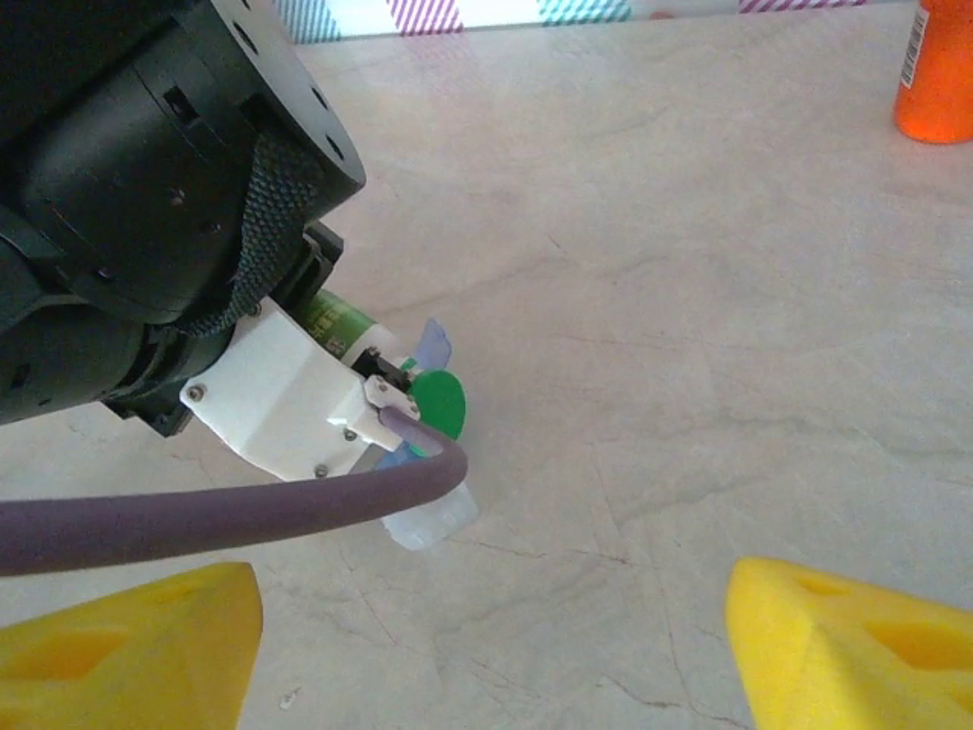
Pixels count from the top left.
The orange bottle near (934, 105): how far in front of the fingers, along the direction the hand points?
26.9 cm.
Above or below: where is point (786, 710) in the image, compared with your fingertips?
Below.
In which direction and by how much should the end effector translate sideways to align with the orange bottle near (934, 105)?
Right: 23.3 cm.
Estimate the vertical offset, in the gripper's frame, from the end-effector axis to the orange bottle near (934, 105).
Up: 5.8 cm.
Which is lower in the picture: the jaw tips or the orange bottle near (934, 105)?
The jaw tips.
